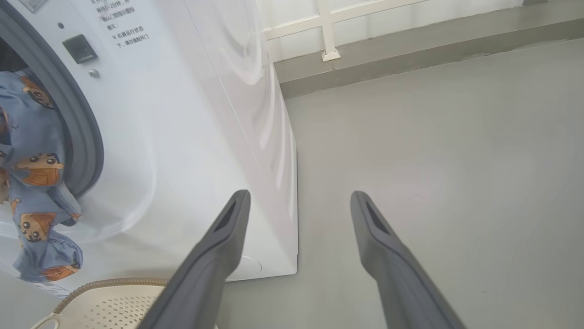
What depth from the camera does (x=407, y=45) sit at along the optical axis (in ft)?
3.45

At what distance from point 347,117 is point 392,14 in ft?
2.02

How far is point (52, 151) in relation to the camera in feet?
1.01

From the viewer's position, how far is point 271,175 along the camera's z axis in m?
0.44

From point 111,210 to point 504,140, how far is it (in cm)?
86.9

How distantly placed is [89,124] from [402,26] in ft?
4.26

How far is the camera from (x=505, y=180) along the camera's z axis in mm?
551

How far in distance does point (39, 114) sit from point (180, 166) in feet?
0.57

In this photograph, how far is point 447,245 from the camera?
478 mm

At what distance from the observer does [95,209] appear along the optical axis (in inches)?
15.07

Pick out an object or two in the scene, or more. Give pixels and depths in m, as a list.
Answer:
- white railing (325, 16): 1.034 m
- raised grey kerb (427, 40): 1.028 m

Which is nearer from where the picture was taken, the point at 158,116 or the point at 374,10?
the point at 158,116

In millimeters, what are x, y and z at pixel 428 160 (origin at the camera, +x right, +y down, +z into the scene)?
(351, -11, 654)

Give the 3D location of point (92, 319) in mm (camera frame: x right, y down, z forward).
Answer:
(-382, 295, 455)

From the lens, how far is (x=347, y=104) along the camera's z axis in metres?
0.97

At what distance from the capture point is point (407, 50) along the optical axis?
1012mm

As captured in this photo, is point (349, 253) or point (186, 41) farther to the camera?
point (349, 253)

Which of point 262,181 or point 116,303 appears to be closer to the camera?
point 262,181
